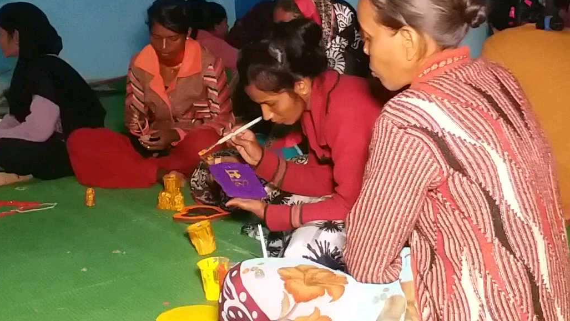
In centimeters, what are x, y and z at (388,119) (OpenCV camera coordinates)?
(17, -7, 128)

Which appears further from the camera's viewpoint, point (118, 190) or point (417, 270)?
point (118, 190)

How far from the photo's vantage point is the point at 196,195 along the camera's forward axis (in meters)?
3.17

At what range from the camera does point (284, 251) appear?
7.33 feet

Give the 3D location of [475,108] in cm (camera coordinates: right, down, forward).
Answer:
(31, -9, 128)

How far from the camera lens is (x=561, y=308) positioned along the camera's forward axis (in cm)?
142

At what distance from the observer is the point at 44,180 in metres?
3.98

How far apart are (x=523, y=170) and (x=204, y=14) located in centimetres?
352

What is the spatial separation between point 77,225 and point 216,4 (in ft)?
9.93

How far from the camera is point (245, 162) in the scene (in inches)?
108

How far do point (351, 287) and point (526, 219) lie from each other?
343mm

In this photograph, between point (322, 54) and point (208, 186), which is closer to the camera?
point (322, 54)

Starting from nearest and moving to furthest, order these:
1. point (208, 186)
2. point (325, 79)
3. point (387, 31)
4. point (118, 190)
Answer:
point (387, 31)
point (325, 79)
point (208, 186)
point (118, 190)

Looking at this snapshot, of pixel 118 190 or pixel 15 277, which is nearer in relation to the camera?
pixel 15 277

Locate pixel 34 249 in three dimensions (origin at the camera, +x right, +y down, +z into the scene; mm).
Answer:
(-853, 300, 2797)

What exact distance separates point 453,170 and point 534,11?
165cm

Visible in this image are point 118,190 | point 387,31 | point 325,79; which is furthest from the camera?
point 118,190

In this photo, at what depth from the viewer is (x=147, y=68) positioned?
144 inches

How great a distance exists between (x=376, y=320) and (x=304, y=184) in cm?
111

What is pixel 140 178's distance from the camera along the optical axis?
12.1 ft

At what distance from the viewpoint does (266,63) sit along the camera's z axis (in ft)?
7.57

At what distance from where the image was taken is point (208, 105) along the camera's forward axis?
3639 millimetres

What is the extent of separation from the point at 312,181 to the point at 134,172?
1.40 metres
